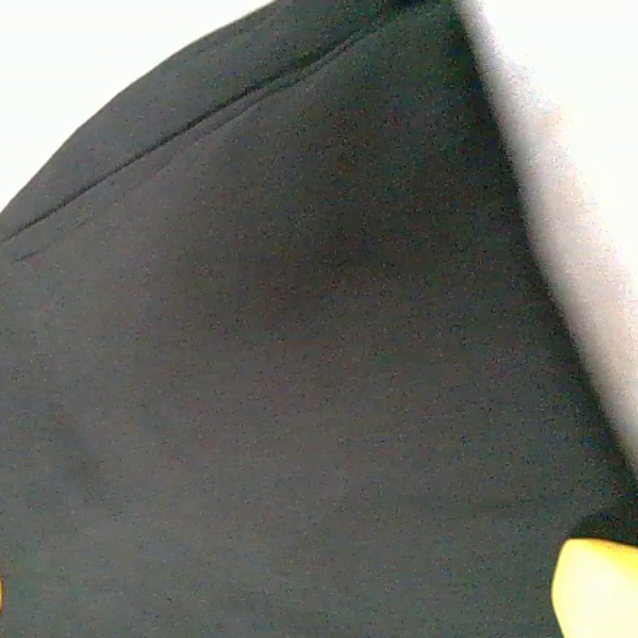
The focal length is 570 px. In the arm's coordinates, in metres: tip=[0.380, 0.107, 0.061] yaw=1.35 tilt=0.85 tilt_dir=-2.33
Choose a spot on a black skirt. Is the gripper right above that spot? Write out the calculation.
Black skirt: pixel (274, 408)
Spot straight below the gripper: (421, 504)
Offset right in the picture ≈ -0.043 m
Offset up in the picture ≈ 0.018 m
Picture right, in the arm's axes = (cos(yaw), sin(yaw)) = (cos(1.35), sin(1.35)) = (0.219, 0.976)
Picture up, in the arm's axes = (-sin(yaw), cos(yaw)) = (-0.976, 0.219)
Move = offset right × picture right + offset up × picture up = -0.043 × (0.219, 0.976) + 0.018 × (-0.976, 0.219) = (-0.027, -0.038) m
New position = tip + move = (0.380, 0.107) + (-0.027, -0.038) = (0.353, 0.069) m
Length of the move = √((-0.027)² + (-0.038)²) = 0.047 m
Lined up (within 0.02 m)? 0.047 ≥ 0.02, so no
